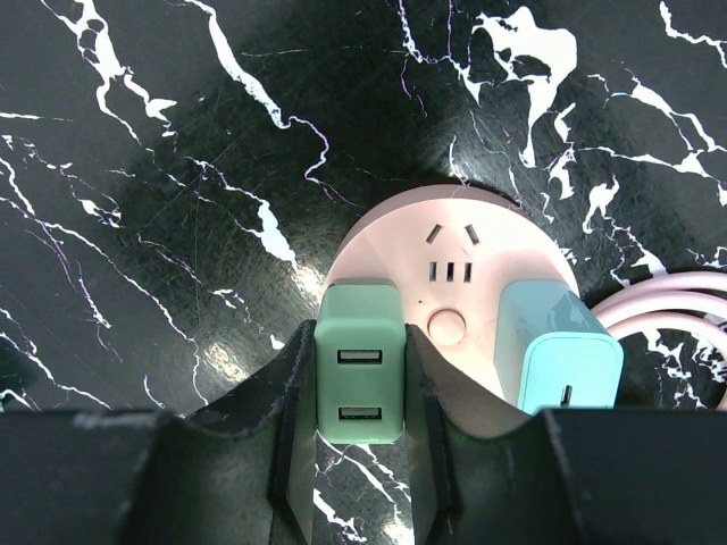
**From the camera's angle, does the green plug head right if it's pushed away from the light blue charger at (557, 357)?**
no

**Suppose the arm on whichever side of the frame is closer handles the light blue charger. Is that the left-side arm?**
no

